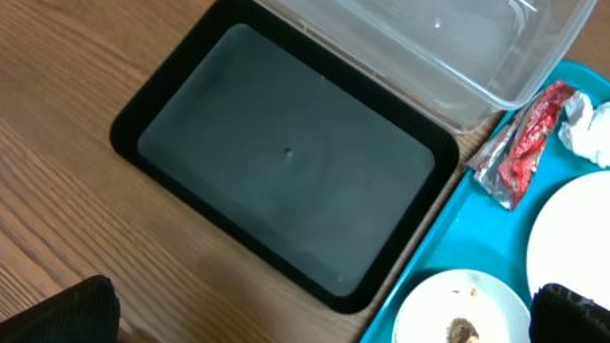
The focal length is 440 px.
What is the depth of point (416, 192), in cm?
41.3
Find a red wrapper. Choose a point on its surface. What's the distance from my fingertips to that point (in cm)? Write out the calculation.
Where the fingertips would meet: pixel (322, 302), depth ≈ 9.5 cm
Red wrapper: pixel (504, 162), depth ≈ 39.9 cm
Forward = object depth - fingertip depth = 39.9 - 9.5 = 30.4 cm
Right of the fingertips ≈ 16.5 cm
Down from the fingertips ≈ -2.0 cm
Distance = √(forward² + right² + down²) = √(30.4² + 16.5² + (-2.0)²) = 34.6 cm
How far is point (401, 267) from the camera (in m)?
0.40
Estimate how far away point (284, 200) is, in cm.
40.5
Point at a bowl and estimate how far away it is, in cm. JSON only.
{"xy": [460, 294], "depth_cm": 38.3}
